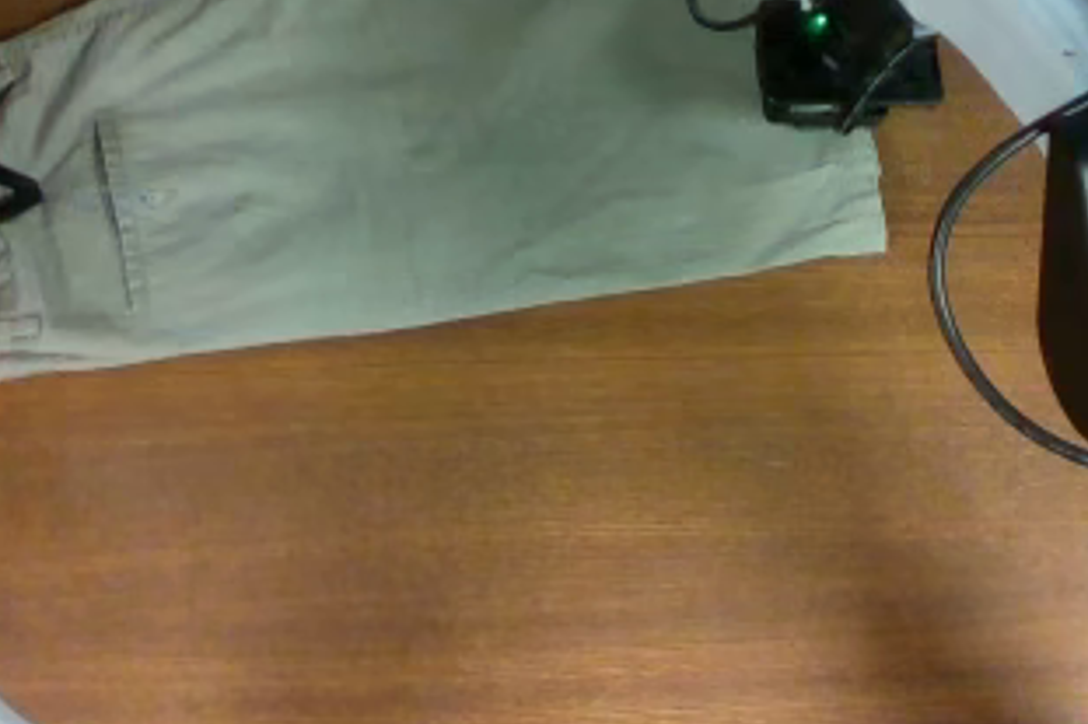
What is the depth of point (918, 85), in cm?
89.5
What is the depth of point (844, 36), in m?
0.838
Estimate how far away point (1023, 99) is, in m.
0.640
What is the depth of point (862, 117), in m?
0.906
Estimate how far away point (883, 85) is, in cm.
88.1
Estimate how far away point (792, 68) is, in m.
0.888
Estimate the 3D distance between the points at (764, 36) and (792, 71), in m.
0.025
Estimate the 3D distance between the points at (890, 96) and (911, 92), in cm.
1.3
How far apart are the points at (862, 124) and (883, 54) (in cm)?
7.2
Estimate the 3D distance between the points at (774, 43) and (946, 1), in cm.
20.7
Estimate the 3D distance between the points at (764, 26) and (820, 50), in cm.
4.2
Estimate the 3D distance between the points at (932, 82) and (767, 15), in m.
0.099
